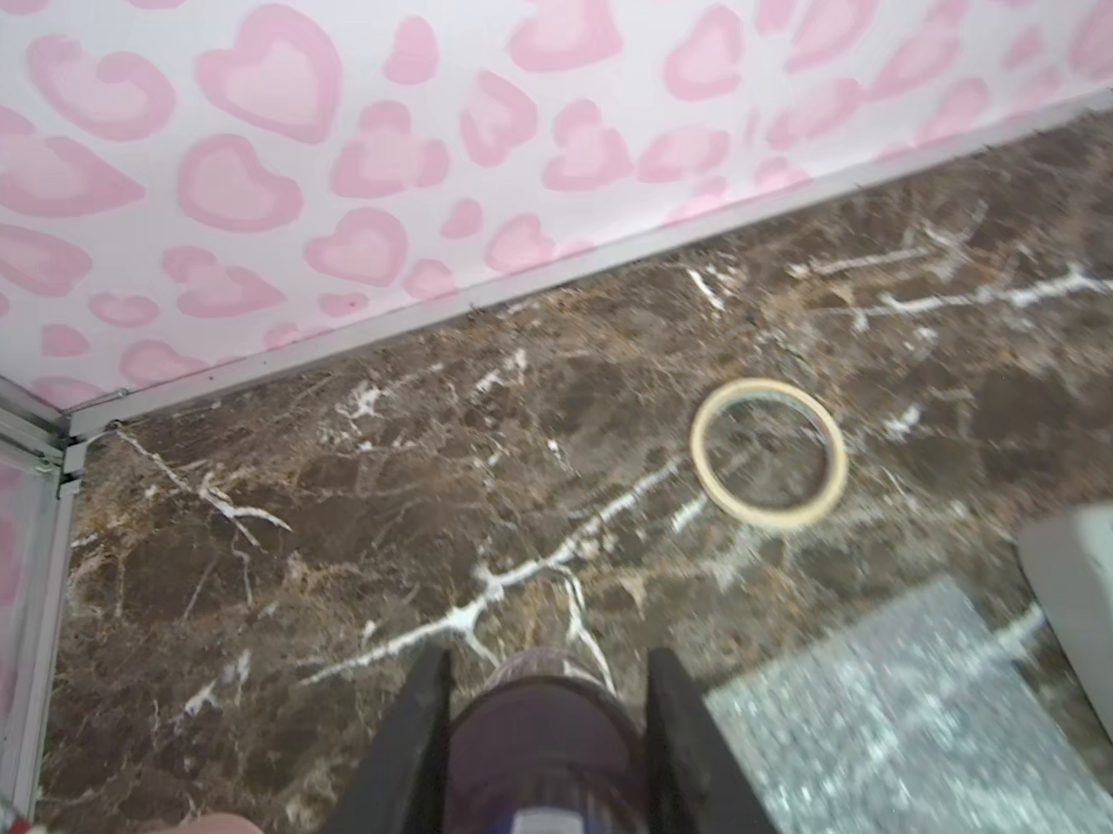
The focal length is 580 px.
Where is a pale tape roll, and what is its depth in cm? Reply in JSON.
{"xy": [742, 390], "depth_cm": 39.2}
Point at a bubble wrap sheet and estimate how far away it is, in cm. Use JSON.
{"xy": [910, 763], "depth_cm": 29.2}
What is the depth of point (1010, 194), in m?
0.453
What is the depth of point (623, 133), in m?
0.413
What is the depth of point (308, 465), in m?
0.411
